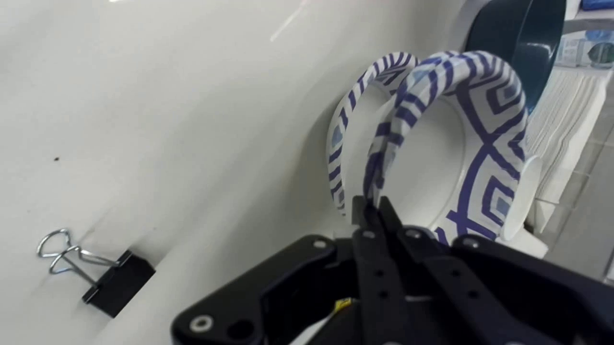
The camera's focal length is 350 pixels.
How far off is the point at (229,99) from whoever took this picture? About 9 inches from the camera.
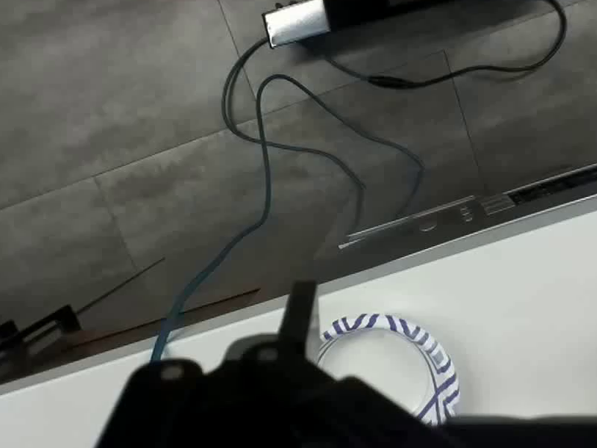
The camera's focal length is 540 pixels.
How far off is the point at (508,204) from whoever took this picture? About 20 inches from the camera.
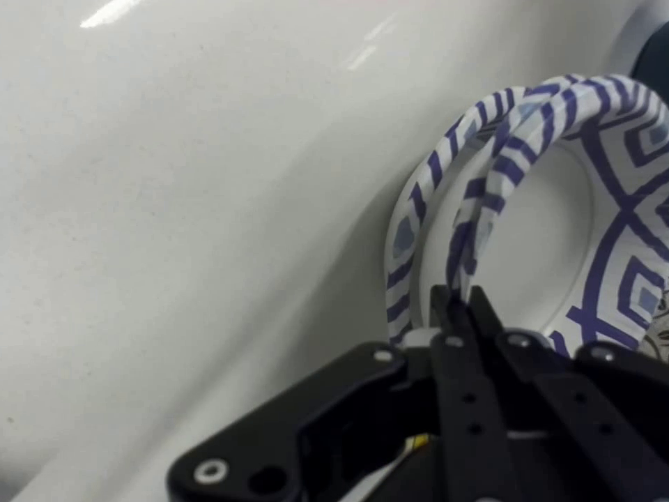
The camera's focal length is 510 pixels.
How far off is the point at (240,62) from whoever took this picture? About 7 inches from the camera.
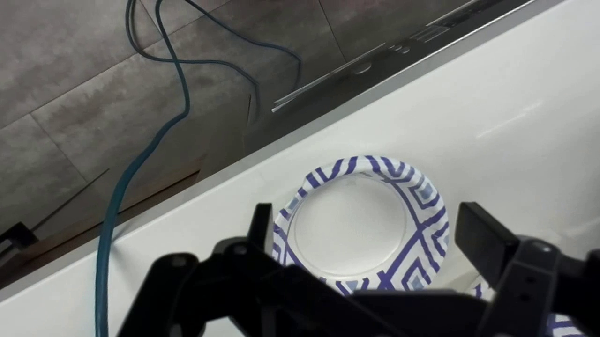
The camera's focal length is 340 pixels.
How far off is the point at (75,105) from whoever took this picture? About 41 inches from the camera.
